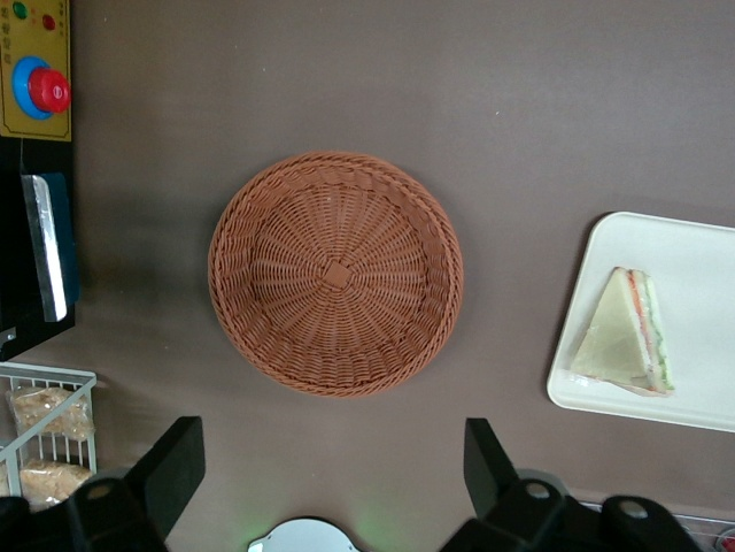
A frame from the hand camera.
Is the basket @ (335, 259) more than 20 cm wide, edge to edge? Yes
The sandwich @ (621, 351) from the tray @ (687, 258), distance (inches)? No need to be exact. ~6 in
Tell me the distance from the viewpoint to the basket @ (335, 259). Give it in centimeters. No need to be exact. About 55 cm.
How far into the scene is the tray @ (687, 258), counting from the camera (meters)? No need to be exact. About 0.54 m from the camera.
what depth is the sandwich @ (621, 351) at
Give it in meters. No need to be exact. Estimated at 0.51 m.
